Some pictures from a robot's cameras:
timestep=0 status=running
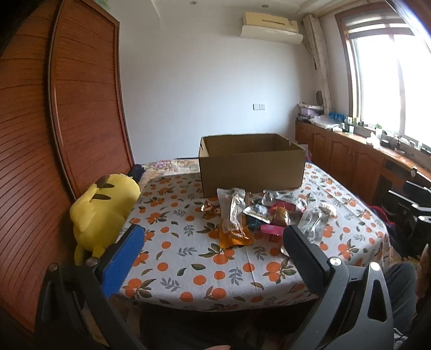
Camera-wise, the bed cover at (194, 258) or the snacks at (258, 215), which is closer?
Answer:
The bed cover is the nearer one.
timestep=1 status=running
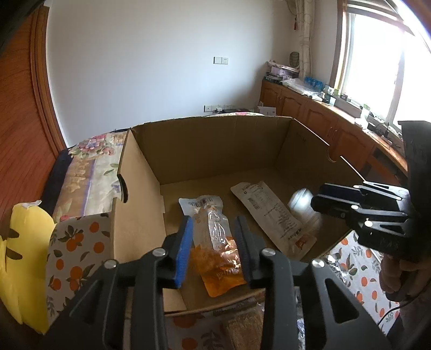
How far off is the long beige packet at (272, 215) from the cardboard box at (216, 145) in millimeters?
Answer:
I get 152 mm.
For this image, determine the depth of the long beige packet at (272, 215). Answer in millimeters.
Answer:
I'd estimate 252 mm.
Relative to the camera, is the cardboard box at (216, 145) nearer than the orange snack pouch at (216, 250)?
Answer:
No.
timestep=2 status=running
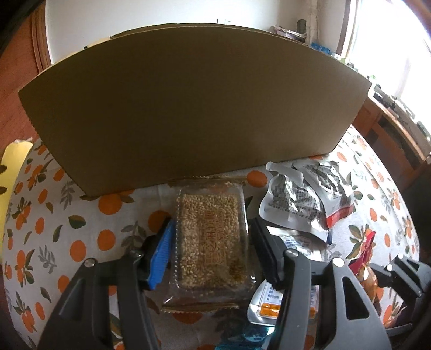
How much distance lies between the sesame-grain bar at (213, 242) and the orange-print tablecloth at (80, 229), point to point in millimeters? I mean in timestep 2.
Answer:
That's roughly 121 mm.
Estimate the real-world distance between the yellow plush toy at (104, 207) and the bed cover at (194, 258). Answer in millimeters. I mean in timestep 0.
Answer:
Looks like 476 mm.
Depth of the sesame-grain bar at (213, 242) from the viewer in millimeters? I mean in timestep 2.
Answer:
It's about 101 mm away.
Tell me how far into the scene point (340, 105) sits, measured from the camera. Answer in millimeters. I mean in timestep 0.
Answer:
Approximately 1528 mm.
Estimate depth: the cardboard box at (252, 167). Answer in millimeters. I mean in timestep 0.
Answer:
428 mm from the camera.
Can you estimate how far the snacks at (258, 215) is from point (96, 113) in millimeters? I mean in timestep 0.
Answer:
About 1002 mm.
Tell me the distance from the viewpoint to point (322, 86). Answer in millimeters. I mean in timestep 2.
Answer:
That's 92 mm.
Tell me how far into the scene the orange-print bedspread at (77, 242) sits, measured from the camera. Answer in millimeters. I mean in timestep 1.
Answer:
About 191 mm from the camera.
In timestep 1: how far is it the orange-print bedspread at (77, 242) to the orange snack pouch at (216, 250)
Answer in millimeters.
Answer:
Best guess: 230 mm.
